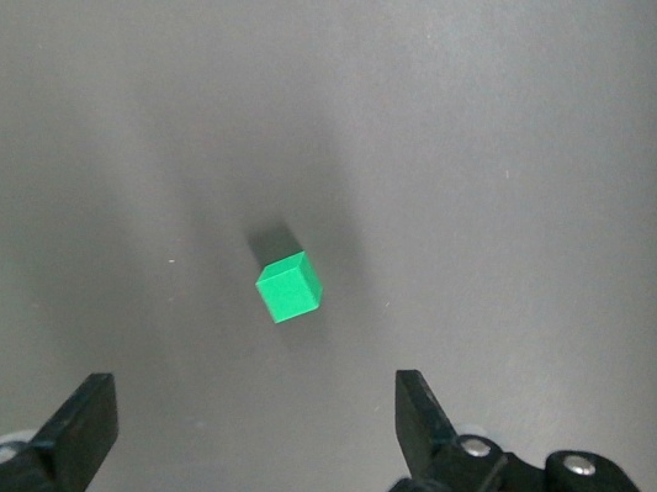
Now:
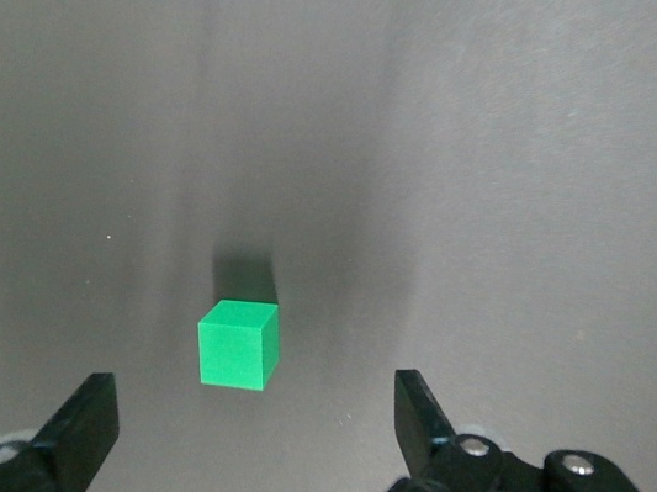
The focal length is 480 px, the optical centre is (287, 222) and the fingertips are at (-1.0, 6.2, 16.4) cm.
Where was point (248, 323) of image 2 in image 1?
[287, 268]
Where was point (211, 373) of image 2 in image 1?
[279, 312]
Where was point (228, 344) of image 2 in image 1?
[281, 288]
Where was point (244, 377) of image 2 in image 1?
[302, 305]
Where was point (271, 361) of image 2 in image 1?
[316, 285]
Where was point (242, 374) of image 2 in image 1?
[299, 303]
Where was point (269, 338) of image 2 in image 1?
[306, 271]
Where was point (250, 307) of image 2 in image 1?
[286, 260]
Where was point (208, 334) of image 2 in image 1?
[265, 288]
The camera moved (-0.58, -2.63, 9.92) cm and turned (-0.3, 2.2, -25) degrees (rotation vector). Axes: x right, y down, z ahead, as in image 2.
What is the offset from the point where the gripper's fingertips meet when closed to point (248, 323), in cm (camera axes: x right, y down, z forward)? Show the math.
Same point in image 1: (287, 268)
Lens distortion: small
Without the rotation = (287, 268) rotated by (0.3, -2.2, 25) degrees = (250, 257)
Parallax in y = 257 - 323 = -66 px
Pixels from centre = 257 - 222 = 35 px
Depth = (focal length * move down - pixels from centre * move ahead) / parallax = (480 * (-2.63) - 35 * 9.92) / (-66) = (-1262.4 - 347.2) / (-66) = -1609.6 / (-66) = 24.4 cm
Right of the camera = (x - centre x) * depth / focal length = (248 - 287) * 24.4 / 480 = -2.0 cm
Down from the camera = (y - centre y) * depth / focal length = (323 - 222) * 24.4 / 480 = 5.1 cm
From the fingertips = (right, down, depth) - fingertips = (-2.0, 5.1, 24.4) - (-1.0, 6.2, 16.4) = (-1.0, -1.1, 8.0) cm
Between the fingers? no
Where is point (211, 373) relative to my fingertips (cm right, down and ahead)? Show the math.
Same point in image 1: (279, 312)
Lens distortion: small
Without the rotation = (279, 312) rotated by (0.3, -2.2, 25) degrees = (224, 294)
Parallax in y = 294 - 373 = -79 px
Pixels from centre = 294 - 222 = 72 px
Depth = (focal length * move down - pixels from centre * move ahead) / parallax = (480 * (-2.63) - 72 * 9.92) / (-79) = (-1262.4 - 714.24) / (-79) = -1976.64 / (-79) = 25.0 cm
Right of the camera = (x - centre x) * depth / focal length = (211 - 287) * 25.0 / 480 = -4.0 cm
Down from the camera = (y - centre y) * depth / focal length = (373 - 222) * 25.0 / 480 = 7.9 cm
From the fingertips = (right, down, depth) - fingertips = (-4.0, 7.9, 25.0) - (-1.0, 6.2, 16.4) = (-3.0, 1.7, 8.6) cm
Between the fingers? no
